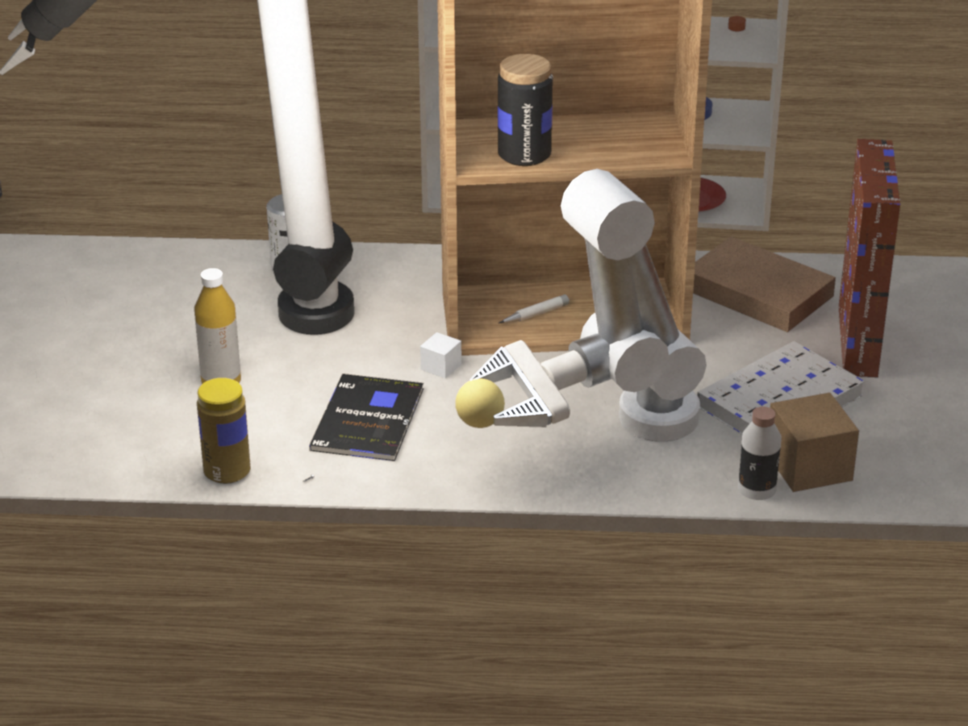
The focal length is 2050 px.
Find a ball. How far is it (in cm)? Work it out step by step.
Position in the image: (479, 402)
Opposite edges: (462, 420), (497, 385)
Apparent size = √((497 - 462)² + (420 - 385)²) = 49 px
Physical size ≈ 6.6 cm
Distance = focal length × physical size / apparent size = 2050 × 6.6 / 49 = 276.1 cm
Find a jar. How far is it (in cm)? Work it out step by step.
Position in the image: (524, 110)
Opposite edges: (525, 54), (525, 165)
Apparent size = 165 - 54 = 111 px
Physical size ≈ 15.7 cm
Distance = focal length × physical size / apparent size = 2050 × 15.7 / 111 = 290.0 cm
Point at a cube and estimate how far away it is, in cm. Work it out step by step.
Position in the image: (440, 355)
Opposite edges: (420, 348), (461, 362)
Apparent size = √((461 - 420)² + (362 - 348)²) = 43 px
Physical size ≈ 6.5 cm
Distance = focal length × physical size / apparent size = 2050 × 6.5 / 43 = 309.9 cm
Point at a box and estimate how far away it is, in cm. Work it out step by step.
Position in the image: (868, 256)
Opposite edges: (855, 375), (882, 139)
Apparent size = √((882 - 855)² + (375 - 139)²) = 238 px
Physical size ≈ 34.7 cm
Distance = focal length × physical size / apparent size = 2050 × 34.7 / 238 = 298.9 cm
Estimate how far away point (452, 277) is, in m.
2.990
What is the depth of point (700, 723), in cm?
355.0
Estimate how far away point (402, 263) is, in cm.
329.0
